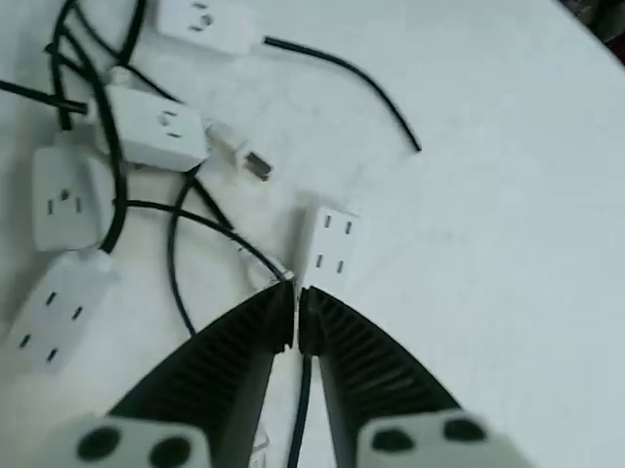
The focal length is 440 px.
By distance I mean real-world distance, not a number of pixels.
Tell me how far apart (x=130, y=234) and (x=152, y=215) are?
0.048 ft

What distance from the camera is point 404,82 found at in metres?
0.308

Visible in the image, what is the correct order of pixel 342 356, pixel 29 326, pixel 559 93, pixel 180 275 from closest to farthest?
pixel 342 356, pixel 29 326, pixel 180 275, pixel 559 93

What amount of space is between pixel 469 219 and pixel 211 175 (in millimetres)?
175

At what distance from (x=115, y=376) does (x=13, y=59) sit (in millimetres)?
169

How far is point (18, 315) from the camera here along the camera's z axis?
203 mm

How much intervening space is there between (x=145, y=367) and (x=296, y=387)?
0.080 m

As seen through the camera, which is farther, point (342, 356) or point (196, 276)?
point (196, 276)

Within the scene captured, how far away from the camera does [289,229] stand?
0.258 metres

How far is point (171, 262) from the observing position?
9.10 inches

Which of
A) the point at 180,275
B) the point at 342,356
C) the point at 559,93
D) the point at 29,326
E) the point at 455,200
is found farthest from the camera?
the point at 559,93

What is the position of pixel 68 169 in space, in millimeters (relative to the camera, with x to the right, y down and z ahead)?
(-121, -31, 211)

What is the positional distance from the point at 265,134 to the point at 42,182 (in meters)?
0.118

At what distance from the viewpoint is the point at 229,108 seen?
0.260 m

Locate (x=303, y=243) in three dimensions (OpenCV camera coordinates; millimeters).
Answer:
(-11, 5, 246)

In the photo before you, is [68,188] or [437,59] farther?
[437,59]

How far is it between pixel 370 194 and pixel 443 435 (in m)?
0.216

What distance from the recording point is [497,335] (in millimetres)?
295

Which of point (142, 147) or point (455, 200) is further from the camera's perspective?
point (455, 200)

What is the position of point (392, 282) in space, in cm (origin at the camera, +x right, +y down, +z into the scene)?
(4.3, 3.0, 27.5)

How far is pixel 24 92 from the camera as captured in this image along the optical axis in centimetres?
21.8

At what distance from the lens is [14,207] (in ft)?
0.699

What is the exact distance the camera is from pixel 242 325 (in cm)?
11.2
